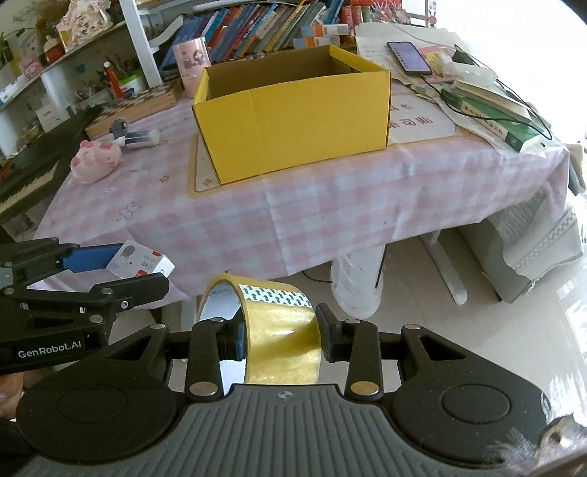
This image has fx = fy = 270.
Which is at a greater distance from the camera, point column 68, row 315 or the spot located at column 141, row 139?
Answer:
the spot located at column 141, row 139
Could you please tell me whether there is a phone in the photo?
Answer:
Yes, there is.
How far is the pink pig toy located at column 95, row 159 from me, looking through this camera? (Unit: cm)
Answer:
~40.1cm
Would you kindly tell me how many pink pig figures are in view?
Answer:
Just one.
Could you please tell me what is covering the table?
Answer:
The table is covered with a pink and white checked tablecloth.
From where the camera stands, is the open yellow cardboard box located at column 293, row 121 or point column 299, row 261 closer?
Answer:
the open yellow cardboard box located at column 293, row 121
